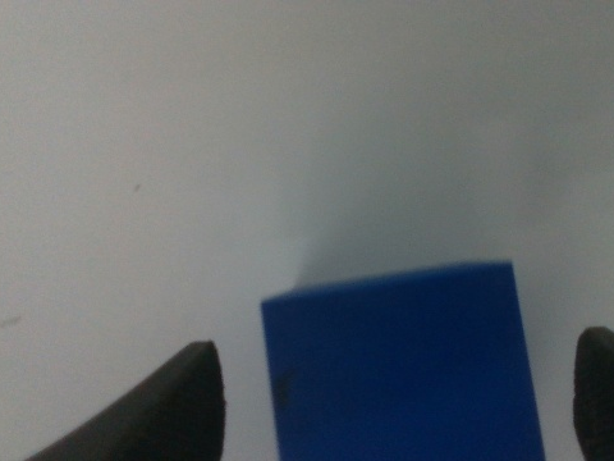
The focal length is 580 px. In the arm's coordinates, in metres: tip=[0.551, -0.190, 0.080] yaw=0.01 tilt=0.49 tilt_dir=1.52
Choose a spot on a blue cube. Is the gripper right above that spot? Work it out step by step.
Blue cube: pixel (404, 361)
Spot straight below the gripper: (408, 370)
Error right in the image ≈ 0.000 m
Error up in the image ≈ 0.002 m
Image right, in the arm's axes = (cos(yaw), sin(yaw)) = (cos(0.01), sin(0.01)) = (1.000, 0.010)
Image up, in the arm's axes = (-sin(yaw), cos(yaw)) = (-0.010, 1.000)
Move = error right * image right + error up * image up = 0.000 * (1.000, 0.010) + 0.002 * (-0.010, 1.000) = (0.000, 0.002) m
New position = tip + move = (0.551, -0.190) + (0.000, 0.002) = (0.551, -0.188) m
Distance to move = sqrt(0.000^2 + 0.002^2) = 0.002 m
Lined up (within 0.02 m)? 0.002 < 0.02, so yes
